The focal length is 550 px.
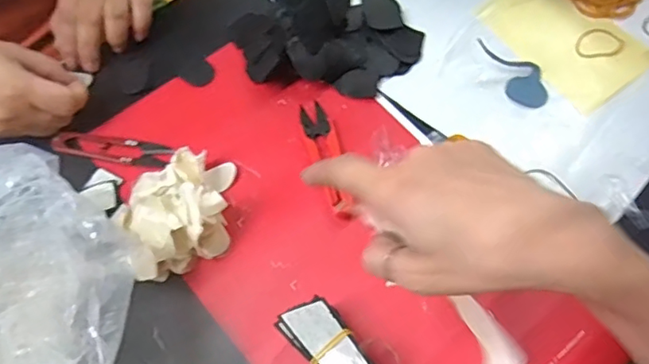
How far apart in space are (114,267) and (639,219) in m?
0.388

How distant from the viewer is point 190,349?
0.416 meters

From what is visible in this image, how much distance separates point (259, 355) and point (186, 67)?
0.914ft

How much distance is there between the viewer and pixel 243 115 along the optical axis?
0.504 m

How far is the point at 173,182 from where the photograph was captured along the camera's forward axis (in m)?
0.437

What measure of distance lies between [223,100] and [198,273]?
16.3cm

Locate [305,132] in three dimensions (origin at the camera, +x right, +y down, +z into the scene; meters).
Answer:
(-0.014, -0.042, 0.484)

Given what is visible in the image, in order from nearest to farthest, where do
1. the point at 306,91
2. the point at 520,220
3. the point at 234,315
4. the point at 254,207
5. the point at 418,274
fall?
1. the point at 520,220
2. the point at 418,274
3. the point at 234,315
4. the point at 254,207
5. the point at 306,91

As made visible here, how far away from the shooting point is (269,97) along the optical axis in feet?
1.672

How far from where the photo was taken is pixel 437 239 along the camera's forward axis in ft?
0.816

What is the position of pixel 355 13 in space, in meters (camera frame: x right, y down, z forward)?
(0.031, -0.157, 0.528)

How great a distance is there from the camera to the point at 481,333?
0.351 meters

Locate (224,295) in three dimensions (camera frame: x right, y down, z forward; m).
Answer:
(-0.075, 0.088, 0.428)

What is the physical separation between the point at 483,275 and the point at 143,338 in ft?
0.926

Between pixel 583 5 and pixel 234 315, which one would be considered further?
pixel 583 5

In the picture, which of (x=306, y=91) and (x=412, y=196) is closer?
(x=412, y=196)

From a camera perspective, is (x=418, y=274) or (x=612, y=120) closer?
(x=418, y=274)

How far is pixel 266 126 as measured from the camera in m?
0.495

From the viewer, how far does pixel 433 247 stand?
0.823ft

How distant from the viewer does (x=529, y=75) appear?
48.9 cm

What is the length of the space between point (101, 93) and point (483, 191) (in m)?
0.404

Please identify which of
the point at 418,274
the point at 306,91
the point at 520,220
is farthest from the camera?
the point at 306,91

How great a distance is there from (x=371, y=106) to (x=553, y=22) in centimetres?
19.9
